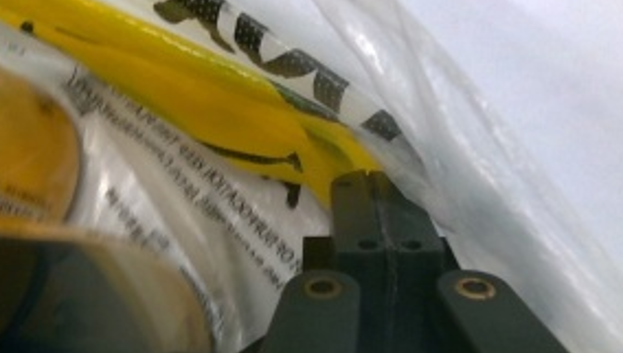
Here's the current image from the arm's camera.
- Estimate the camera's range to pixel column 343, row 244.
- 8.0 centimetres
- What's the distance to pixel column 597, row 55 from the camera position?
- 11.7 centimetres
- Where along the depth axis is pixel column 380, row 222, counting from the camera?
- 8.6 centimetres
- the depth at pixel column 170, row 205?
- 10.1 centimetres
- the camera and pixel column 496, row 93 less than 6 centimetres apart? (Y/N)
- N
